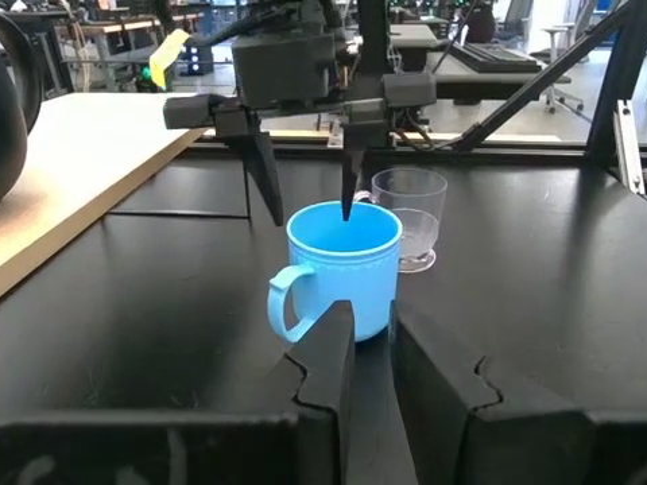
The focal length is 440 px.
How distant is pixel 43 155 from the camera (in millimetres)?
310

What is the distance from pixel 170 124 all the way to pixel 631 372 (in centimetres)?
37.1

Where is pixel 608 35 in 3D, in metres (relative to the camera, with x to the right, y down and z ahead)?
(0.417, -0.303, 0.625)

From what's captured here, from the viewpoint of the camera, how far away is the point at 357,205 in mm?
355

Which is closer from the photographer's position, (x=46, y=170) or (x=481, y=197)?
(x=46, y=170)

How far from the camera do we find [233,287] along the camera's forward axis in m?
0.421

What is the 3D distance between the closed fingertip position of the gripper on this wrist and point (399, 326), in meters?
0.017

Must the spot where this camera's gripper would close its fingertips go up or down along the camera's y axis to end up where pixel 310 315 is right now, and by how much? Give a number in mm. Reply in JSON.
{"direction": "down", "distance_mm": 35}

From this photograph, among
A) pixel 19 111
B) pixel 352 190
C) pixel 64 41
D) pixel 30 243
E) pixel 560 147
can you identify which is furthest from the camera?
pixel 64 41

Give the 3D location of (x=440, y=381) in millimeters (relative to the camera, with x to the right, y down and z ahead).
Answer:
(19, 22, 69)

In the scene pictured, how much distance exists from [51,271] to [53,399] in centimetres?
18.9

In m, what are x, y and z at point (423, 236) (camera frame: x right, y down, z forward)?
(0.099, -0.006, 0.429)

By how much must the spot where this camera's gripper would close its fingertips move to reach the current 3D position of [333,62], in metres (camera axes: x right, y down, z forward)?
(-0.007, -0.116, 0.124)

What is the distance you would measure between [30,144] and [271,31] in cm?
22.0

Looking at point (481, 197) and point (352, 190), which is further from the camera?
point (481, 197)

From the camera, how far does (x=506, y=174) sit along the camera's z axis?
2.170 ft

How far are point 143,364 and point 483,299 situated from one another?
0.961ft

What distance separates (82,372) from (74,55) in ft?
14.573

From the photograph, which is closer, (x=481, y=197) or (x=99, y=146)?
(x=99, y=146)

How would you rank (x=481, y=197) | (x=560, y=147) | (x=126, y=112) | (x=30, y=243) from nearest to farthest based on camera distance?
(x=30, y=243)
(x=126, y=112)
(x=481, y=197)
(x=560, y=147)

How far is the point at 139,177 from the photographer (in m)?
0.296

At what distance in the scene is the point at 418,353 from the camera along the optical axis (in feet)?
0.259

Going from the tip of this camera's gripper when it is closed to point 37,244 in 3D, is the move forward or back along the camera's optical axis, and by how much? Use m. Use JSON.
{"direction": "forward", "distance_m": 0.092}

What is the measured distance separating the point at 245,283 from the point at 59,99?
300mm

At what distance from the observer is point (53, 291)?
1.378 feet

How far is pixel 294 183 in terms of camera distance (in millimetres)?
642

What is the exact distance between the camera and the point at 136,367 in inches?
13.04
